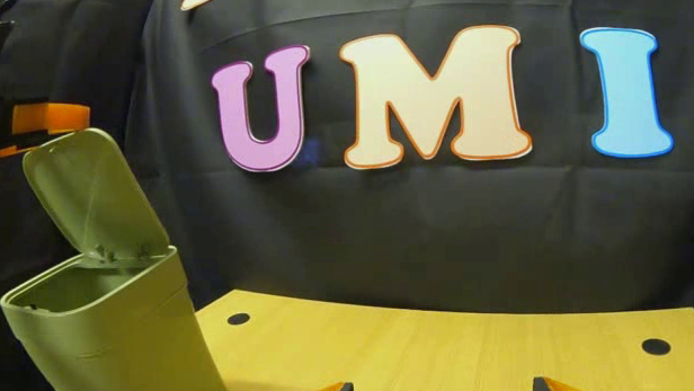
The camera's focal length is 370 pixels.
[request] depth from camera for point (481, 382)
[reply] approx. 42.1cm
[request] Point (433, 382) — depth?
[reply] approx. 44.3cm
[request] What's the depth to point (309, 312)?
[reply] approx. 72.2cm
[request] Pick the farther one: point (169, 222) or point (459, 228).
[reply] point (169, 222)
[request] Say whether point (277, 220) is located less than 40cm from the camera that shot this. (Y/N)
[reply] N
